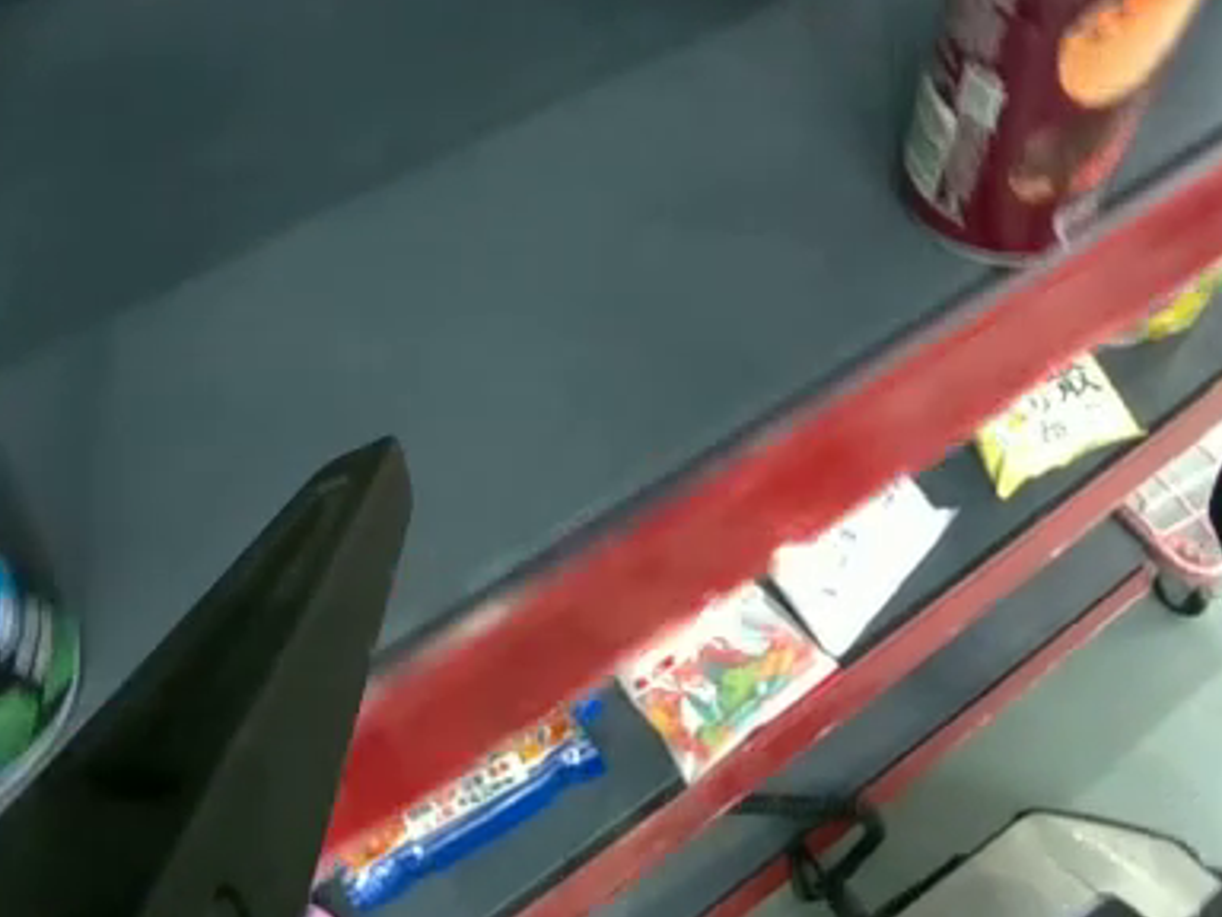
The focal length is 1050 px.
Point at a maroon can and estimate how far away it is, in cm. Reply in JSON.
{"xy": [1070, 4], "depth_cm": 25.9}
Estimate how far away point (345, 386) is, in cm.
30.1
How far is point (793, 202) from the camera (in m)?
0.339
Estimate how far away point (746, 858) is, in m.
1.052
